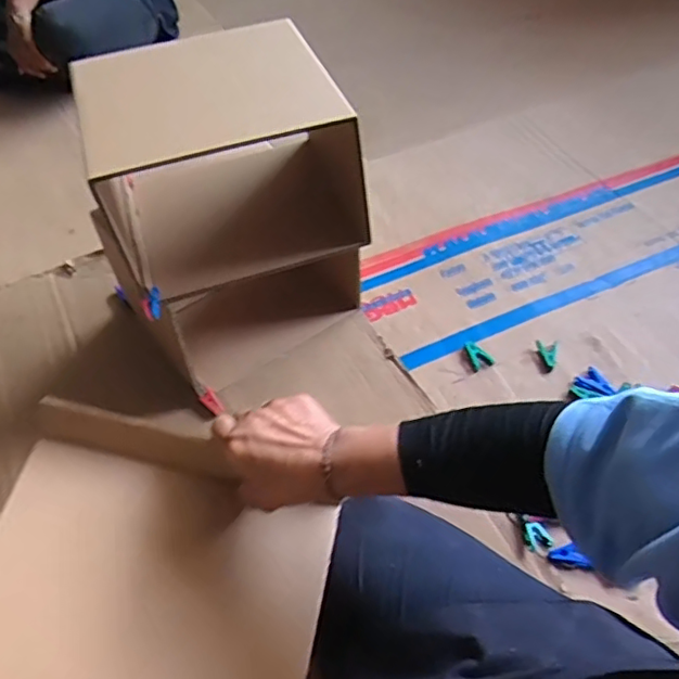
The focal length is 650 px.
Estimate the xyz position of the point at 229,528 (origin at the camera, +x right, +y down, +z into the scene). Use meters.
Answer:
(-0.088, 0.152, 0.518)

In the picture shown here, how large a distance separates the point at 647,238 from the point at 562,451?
0.831 metres

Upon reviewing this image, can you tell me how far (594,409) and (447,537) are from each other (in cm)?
24.5

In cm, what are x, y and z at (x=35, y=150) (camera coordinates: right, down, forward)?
(-59.5, -37.0, 126.3)

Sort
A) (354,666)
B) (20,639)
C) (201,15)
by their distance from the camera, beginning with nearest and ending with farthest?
(20,639) → (354,666) → (201,15)

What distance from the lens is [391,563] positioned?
1.918ft

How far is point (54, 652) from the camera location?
0.467 m

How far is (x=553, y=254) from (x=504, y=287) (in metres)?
0.119

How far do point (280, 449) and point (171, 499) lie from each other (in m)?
0.107

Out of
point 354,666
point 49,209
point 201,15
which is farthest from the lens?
point 201,15

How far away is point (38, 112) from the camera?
1.371 m

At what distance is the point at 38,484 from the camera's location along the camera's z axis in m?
0.502

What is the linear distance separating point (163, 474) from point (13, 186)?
36.11 inches

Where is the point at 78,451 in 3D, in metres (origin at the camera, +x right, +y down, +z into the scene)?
(-0.212, 0.091, 0.524)

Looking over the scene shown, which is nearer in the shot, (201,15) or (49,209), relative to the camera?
(49,209)

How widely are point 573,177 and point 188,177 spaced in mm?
778

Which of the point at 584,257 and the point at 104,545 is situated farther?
the point at 584,257

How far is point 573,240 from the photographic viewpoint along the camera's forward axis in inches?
42.98

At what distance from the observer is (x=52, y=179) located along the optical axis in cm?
120.2

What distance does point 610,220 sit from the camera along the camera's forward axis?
111.8 centimetres

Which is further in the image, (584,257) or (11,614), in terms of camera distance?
(584,257)

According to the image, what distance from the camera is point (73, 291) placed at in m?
1.047

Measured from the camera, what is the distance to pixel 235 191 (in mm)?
875
